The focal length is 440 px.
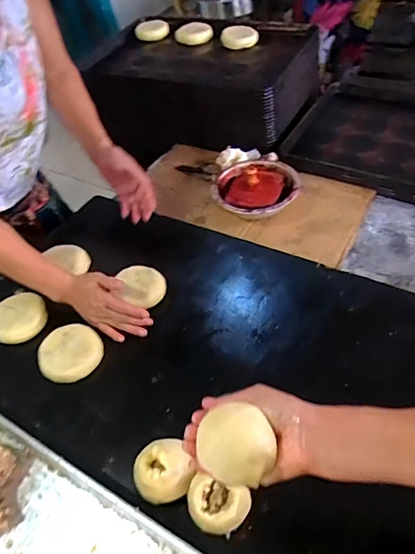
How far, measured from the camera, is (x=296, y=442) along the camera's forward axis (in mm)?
398

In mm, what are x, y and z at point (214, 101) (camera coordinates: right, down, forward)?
(17, -428, 1063)

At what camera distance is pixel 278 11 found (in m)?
1.93

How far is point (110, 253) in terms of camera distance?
981 millimetres

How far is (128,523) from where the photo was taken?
22.26 inches

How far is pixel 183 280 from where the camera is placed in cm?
84.2

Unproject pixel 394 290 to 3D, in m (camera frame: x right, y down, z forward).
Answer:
(0.331, 0.024, 0.768)

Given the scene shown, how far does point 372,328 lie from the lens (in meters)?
0.72

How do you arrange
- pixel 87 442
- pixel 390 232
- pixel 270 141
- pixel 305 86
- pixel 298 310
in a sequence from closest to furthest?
pixel 87 442 < pixel 298 310 < pixel 390 232 < pixel 270 141 < pixel 305 86

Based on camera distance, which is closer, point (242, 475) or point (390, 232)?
point (242, 475)

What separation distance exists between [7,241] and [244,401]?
0.53 meters

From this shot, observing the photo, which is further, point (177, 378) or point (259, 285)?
point (259, 285)

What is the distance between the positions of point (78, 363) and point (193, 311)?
0.711ft

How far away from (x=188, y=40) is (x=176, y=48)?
0.04 meters

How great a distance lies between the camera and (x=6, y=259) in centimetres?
74.8

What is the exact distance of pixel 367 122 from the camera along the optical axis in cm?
112.8

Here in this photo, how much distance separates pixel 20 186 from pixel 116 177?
220 mm

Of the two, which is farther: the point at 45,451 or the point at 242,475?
the point at 45,451

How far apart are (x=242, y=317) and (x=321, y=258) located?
208 mm

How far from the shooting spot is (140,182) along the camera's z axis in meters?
0.87

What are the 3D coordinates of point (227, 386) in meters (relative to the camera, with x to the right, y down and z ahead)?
(0.032, 0.174, 0.693)

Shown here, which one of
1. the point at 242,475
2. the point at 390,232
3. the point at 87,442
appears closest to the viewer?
the point at 242,475

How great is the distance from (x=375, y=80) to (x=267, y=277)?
2.17 meters
